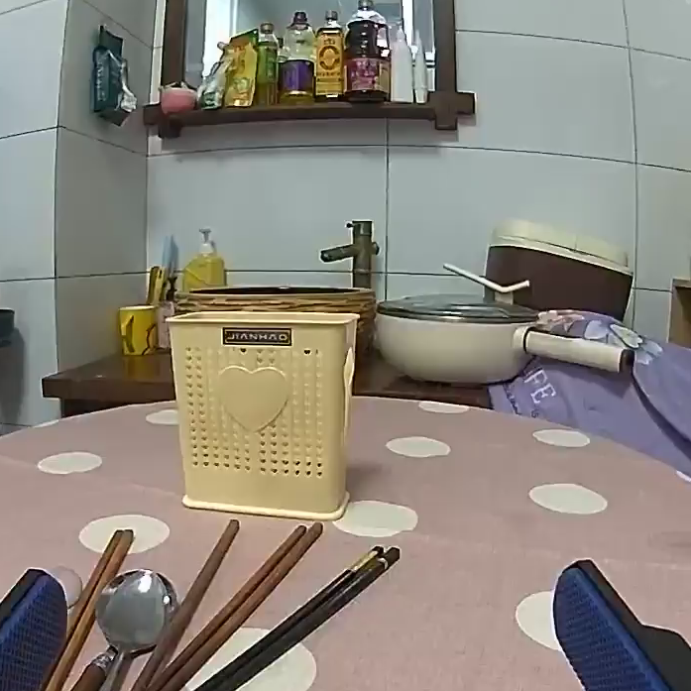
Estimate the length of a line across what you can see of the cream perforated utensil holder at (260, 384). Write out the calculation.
True span ≈ 13.2 cm
Edge pixels: (178, 409), (347, 417)
Apparent span = √((347 − 178)² + (417 − 409)²) = 169 px
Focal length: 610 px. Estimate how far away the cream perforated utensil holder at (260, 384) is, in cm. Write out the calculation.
Distance from the camera = focal length × true span / apparent span = 610 × 13.2 / 169 = 47.6 cm
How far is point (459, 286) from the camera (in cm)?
134.4
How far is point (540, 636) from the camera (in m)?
0.301
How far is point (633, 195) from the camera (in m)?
1.224
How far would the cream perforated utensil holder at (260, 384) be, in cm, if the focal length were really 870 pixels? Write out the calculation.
Distance from the camera = focal length × true span / apparent span = 870 × 13.2 / 169 = 68.0 cm
